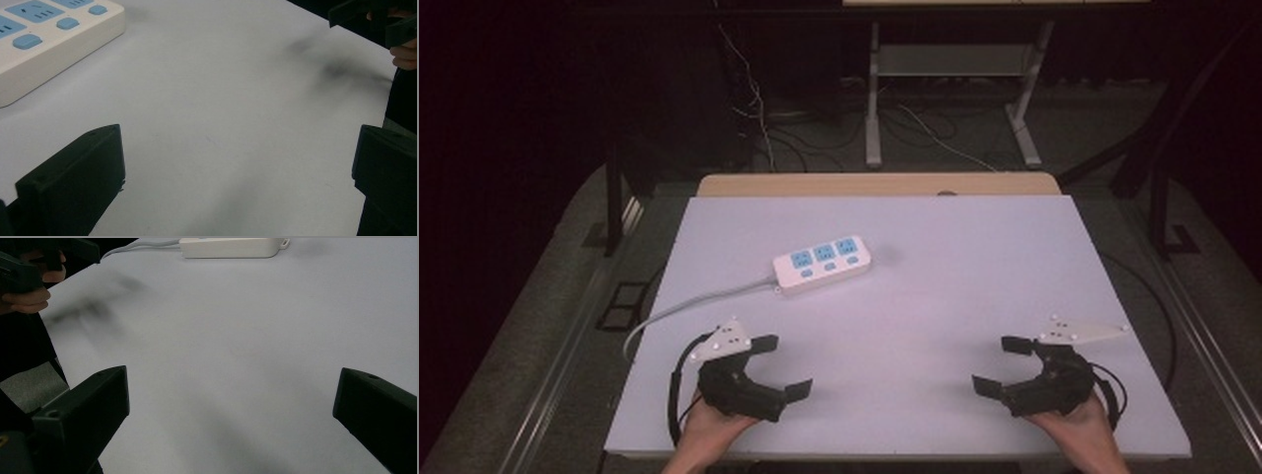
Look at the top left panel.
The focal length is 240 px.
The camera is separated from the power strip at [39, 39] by 193mm.
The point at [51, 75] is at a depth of 206mm.
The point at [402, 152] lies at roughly 65mm from the camera.
